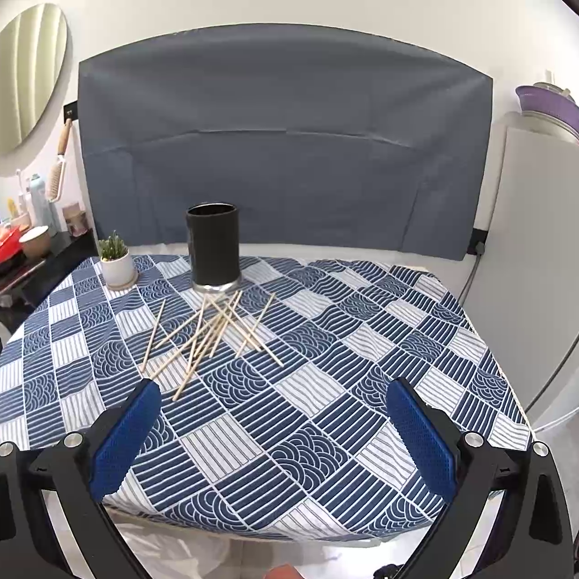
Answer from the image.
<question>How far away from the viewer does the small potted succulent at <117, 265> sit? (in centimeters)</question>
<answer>Depth: 54.6 centimeters.</answer>
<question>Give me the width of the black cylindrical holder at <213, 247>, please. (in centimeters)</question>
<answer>Roughly 10.1 centimeters.</answer>
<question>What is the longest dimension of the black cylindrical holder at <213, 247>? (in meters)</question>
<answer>Estimated 0.192 meters.</answer>
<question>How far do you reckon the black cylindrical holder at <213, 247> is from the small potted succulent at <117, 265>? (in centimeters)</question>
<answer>About 22.8 centimeters, straight-line.</answer>
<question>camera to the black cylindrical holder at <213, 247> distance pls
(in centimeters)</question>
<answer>52.6 centimeters from the camera.</answer>
